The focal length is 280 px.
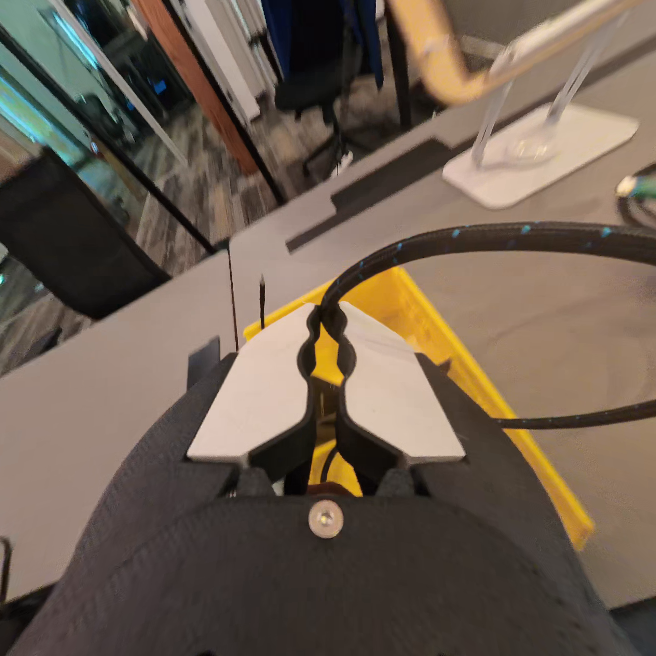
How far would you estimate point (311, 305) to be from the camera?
4.75 inches

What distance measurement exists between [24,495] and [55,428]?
4.91 inches

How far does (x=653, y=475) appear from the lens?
0.747 feet

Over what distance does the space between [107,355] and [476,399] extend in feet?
2.569

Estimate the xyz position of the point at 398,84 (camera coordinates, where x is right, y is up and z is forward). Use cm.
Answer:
(45.2, 154.8, 175.3)

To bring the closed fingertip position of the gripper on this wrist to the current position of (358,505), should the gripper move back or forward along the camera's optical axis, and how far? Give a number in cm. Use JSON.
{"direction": "back", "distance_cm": 9.2}

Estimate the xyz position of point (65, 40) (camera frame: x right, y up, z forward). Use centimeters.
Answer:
(-390.6, 426.7, 408.9)

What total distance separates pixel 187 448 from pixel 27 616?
0.612 m

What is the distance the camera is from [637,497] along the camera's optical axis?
0.224m

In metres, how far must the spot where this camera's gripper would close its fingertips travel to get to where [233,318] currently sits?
0.447

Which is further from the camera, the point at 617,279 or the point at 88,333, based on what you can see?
the point at 88,333

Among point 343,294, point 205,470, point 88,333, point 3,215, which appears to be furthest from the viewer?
point 3,215

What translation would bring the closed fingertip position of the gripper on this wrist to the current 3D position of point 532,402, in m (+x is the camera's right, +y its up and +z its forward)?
(0.212, -0.088, 0.142)

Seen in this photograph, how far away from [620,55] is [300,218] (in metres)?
0.651

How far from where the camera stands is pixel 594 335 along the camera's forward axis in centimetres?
29.4

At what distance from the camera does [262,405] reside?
0.075m

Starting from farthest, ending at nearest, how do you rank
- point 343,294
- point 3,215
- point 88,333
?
point 3,215, point 88,333, point 343,294

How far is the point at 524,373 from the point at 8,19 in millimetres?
6830

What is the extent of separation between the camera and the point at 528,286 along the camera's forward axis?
34.8 centimetres

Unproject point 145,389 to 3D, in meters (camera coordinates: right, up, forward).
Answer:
(-0.363, -0.122, 0.547)

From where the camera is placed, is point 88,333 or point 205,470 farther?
point 88,333

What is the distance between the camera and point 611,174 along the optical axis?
0.382m

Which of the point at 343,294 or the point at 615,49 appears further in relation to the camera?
the point at 615,49

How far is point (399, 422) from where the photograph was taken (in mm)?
71

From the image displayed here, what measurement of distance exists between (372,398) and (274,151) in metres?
3.162

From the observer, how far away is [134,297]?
969mm

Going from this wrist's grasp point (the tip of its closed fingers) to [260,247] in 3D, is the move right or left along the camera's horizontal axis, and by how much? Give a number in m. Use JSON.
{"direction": "left", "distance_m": 0.155}
